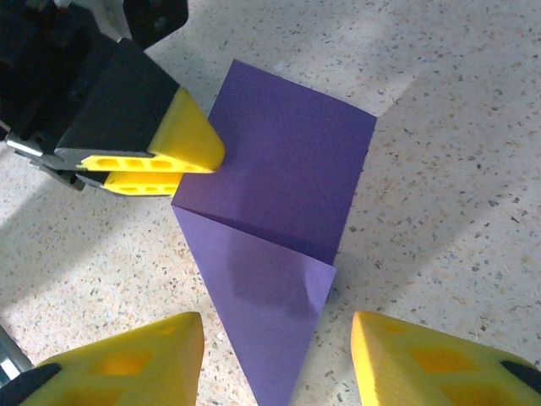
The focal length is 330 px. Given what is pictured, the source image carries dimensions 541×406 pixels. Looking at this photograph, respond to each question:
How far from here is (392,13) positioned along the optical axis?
8.87 inches

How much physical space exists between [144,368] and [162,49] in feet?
1.041

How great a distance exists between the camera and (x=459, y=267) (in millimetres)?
163

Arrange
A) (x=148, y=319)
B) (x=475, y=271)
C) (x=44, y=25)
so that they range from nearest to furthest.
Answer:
1. (x=44, y=25)
2. (x=475, y=271)
3. (x=148, y=319)

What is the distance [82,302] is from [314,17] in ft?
0.918

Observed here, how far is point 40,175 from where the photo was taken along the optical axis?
32.2 centimetres

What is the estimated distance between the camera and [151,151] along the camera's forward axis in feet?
0.461

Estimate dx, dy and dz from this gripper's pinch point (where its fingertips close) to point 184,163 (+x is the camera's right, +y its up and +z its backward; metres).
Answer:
(-0.042, 0.054, -0.060)

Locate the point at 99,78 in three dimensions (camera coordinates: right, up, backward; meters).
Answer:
(-0.076, 0.056, -0.144)

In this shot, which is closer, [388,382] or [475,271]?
[388,382]

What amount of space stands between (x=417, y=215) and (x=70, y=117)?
17.5cm

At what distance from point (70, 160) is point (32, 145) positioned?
0.050ft

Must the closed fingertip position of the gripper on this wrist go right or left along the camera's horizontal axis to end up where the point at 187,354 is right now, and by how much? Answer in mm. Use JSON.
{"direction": "left", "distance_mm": 22}

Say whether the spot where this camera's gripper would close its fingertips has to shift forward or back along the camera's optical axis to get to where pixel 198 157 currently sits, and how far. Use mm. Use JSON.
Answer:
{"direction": "forward", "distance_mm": 64}

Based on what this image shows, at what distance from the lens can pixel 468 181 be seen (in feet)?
0.568

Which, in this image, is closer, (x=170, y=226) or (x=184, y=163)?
(x=184, y=163)

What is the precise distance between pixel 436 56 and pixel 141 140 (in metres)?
0.181

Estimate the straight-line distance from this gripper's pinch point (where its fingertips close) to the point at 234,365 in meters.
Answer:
0.114

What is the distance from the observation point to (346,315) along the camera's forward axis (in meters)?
0.175

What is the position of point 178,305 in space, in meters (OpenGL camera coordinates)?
(-0.061, -0.065, -0.216)

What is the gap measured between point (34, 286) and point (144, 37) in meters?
0.223

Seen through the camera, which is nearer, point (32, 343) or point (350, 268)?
point (350, 268)

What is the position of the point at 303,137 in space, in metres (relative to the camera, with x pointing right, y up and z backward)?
(0.018, 0.038, -0.184)

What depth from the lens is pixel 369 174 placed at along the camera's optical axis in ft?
0.640

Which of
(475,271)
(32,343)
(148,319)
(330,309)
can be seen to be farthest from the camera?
(32,343)

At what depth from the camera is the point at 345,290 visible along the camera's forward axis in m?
0.180

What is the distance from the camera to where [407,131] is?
0.639ft
